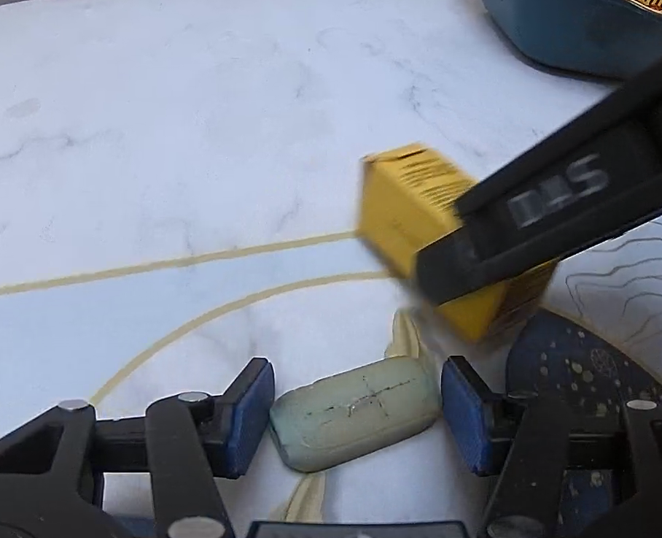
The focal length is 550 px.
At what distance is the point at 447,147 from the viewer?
0.895 ft

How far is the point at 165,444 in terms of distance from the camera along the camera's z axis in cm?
8.7

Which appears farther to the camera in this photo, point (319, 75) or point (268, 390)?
point (319, 75)

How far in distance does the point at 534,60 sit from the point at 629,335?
0.793 feet

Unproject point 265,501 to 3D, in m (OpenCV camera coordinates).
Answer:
(-0.020, 0.067, 0.148)

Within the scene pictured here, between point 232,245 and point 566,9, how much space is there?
25.7cm

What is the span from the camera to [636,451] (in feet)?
0.242

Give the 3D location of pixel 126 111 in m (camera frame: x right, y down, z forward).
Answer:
(-0.109, -0.082, 0.266)

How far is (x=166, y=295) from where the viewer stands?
0.635ft

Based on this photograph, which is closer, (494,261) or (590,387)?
(494,261)

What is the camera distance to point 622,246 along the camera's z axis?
23.7 centimetres

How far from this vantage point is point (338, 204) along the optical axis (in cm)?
23.5

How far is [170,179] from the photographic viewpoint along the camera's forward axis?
0.767 ft

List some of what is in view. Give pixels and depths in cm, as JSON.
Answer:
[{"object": "table", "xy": [145, 104], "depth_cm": 27.1}, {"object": "pale green bar", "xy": [356, 414], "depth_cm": 15.0}]

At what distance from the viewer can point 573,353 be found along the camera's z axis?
0.193 m

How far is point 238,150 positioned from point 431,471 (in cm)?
16.9

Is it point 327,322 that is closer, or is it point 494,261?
point 494,261

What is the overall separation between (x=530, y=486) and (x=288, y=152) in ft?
0.696
